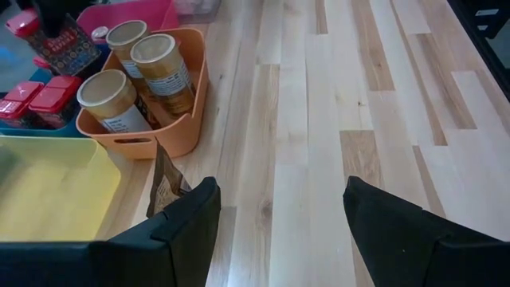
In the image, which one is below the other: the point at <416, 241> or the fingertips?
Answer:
the point at <416, 241>
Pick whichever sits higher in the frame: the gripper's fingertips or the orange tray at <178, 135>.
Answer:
the orange tray at <178, 135>
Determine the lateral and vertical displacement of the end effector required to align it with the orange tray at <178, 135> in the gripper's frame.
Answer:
left: 110 mm, down: 43 mm
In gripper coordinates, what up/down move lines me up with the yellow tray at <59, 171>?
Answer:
down: 110 mm
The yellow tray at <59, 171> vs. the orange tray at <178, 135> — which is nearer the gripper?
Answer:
the orange tray
